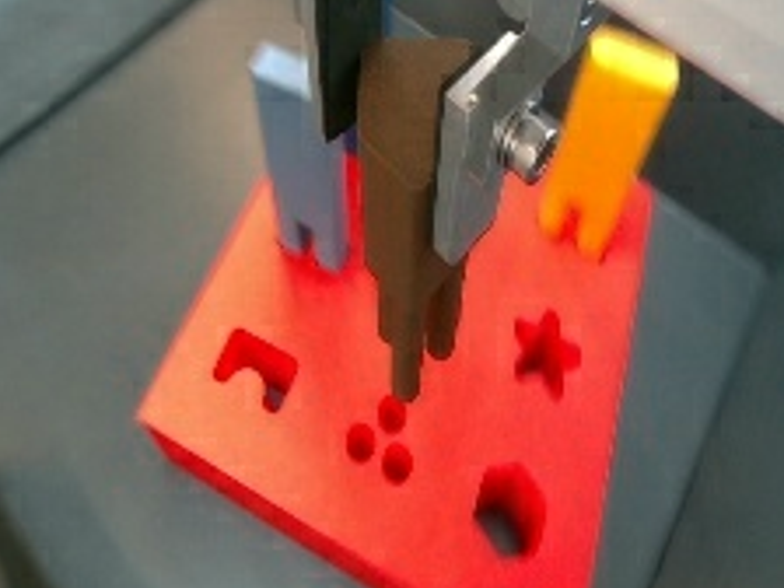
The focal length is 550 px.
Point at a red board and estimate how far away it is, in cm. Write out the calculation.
Location: (512, 432)
Endpoints: (161, 370), (611, 442)
Span in the image = sqrt((611 - 161)**2 + (442 - 370)**2) = 456 px
Real span ~ 23.8 cm
Distance = focal length * real span / span in the image = 550 * 23.8 / 456 = 28.7 cm
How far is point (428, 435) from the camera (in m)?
0.281
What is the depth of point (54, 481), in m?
0.320
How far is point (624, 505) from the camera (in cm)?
31.5
